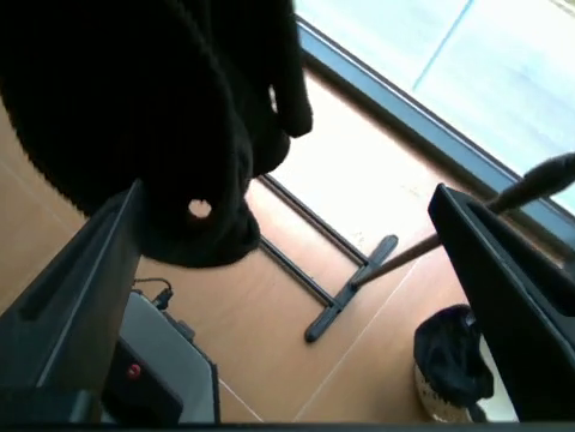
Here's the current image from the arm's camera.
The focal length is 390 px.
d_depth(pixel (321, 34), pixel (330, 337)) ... 0.31 m
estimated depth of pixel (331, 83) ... 1.40 m
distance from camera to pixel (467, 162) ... 1.29 m
